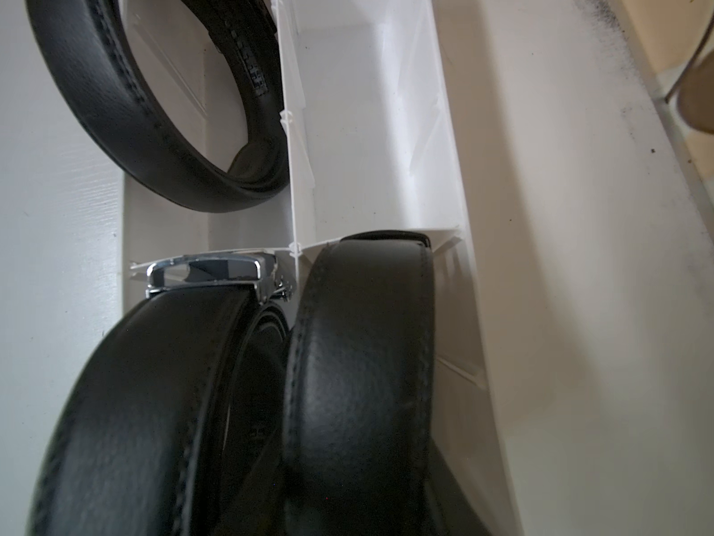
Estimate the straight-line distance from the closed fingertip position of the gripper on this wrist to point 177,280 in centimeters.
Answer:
7.7

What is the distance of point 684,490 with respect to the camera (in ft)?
0.672

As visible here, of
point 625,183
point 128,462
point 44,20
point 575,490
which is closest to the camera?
point 128,462

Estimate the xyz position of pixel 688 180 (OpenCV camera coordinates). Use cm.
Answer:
(25.0, -6.2, 23.7)

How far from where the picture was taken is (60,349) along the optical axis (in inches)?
7.83

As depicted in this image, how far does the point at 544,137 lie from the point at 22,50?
420 mm

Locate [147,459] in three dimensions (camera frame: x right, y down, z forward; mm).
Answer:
(-46, 39, 64)

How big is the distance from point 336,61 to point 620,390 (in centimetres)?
29.9

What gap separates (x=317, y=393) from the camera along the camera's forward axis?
71 mm

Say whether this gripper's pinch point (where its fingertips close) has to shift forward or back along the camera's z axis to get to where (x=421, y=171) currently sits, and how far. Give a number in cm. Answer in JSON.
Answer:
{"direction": "forward", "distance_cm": 11.0}

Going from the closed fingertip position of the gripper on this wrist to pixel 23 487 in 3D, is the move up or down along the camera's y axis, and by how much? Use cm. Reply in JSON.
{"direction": "down", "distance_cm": 8.2}

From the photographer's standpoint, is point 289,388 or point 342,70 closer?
point 289,388

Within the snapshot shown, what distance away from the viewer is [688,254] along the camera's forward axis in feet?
0.748

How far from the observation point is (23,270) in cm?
20.5

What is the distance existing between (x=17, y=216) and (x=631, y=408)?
17.74 inches

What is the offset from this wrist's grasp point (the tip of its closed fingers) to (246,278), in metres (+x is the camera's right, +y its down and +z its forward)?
(-0.037, -0.046, 0.011)

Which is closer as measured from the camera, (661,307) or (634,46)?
(661,307)

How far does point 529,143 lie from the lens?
0.235 meters

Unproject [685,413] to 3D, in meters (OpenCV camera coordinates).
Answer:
(0.221, 0.092, 0.212)

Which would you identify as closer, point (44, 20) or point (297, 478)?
point (297, 478)

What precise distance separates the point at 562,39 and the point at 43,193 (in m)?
0.421

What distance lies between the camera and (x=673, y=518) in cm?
20.2

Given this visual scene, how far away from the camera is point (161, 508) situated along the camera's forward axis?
2.42 inches

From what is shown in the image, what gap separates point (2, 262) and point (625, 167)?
0.465 meters

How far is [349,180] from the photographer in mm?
219

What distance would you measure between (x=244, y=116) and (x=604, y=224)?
0.277m

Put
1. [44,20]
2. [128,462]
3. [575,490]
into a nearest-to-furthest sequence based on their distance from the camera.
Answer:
[128,462]
[44,20]
[575,490]
